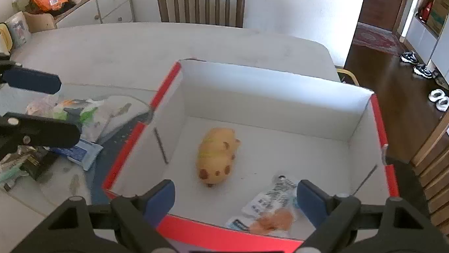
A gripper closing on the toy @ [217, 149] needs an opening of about 4.6 cm.
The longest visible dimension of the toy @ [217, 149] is 7.7 cm.
